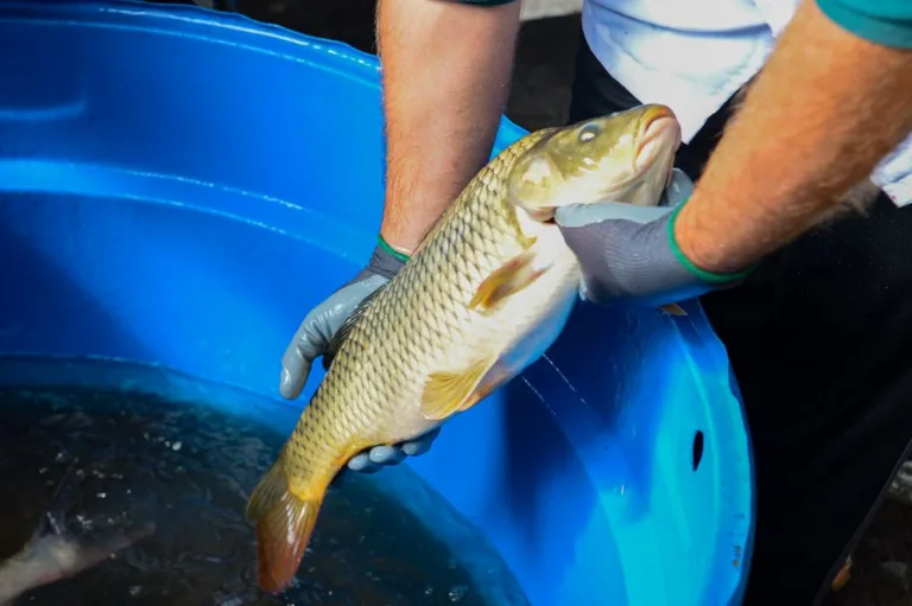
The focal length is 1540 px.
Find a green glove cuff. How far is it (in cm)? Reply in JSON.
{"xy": [690, 263], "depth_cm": 111.7}
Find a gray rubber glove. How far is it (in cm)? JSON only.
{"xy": [322, 336], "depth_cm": 141.4}
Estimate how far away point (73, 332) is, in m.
1.763
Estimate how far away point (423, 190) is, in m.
1.399
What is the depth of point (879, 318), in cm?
139.7
